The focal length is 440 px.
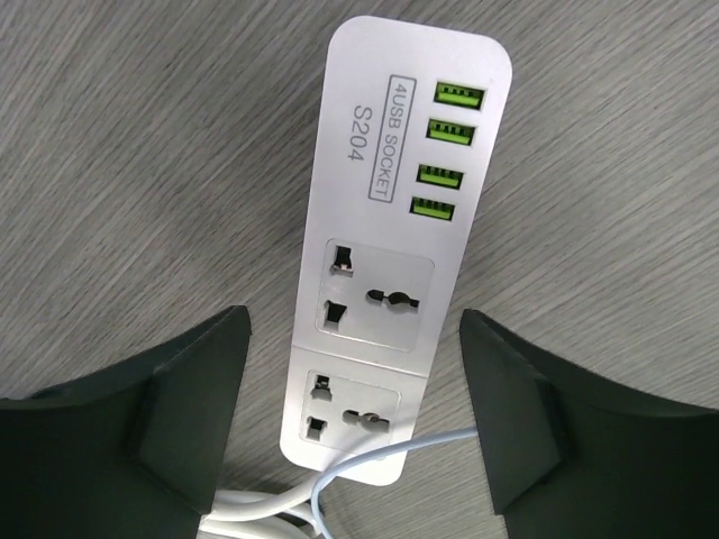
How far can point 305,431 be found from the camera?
0.542 ft

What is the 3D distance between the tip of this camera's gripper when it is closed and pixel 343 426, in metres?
0.041

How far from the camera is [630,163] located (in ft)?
0.462

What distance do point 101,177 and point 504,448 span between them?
173 mm

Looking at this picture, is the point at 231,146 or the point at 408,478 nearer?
the point at 231,146

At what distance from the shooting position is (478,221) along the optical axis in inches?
6.14

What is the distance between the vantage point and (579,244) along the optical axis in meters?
0.153

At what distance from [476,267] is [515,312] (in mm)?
23

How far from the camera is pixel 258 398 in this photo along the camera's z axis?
20.2cm

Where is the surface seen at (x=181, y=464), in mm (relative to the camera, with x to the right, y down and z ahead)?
(-38, 41, 92)

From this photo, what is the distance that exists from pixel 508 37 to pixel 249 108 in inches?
3.45

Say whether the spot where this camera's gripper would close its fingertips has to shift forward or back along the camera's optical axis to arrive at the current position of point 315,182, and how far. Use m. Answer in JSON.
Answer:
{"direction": "back", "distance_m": 0.020}

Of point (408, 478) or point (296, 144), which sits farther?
point (408, 478)

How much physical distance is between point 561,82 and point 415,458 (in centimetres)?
16.3

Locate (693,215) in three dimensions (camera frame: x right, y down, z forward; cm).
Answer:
(11.0, -1.8, 14.3)

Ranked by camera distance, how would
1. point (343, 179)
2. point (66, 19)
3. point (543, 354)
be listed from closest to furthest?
point (543, 354), point (343, 179), point (66, 19)

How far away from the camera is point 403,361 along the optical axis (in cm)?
14.7

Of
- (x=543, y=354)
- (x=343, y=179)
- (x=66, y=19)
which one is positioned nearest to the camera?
(x=543, y=354)

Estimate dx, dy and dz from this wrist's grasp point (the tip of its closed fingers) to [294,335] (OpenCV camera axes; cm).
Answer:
(-2.0, 0.5, 0.1)

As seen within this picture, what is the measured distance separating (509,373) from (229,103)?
0.127 metres

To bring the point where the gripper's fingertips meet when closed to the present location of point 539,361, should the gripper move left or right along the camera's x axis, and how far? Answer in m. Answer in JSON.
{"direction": "right", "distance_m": 0.042}

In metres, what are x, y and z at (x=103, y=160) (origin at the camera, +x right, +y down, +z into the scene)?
(-0.101, -0.043, 0.170)

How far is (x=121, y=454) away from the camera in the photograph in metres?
0.069

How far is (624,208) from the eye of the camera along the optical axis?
0.480 ft

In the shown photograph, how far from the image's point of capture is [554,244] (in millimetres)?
154

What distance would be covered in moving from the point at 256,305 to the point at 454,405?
94 millimetres

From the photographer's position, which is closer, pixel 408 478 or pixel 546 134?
pixel 546 134
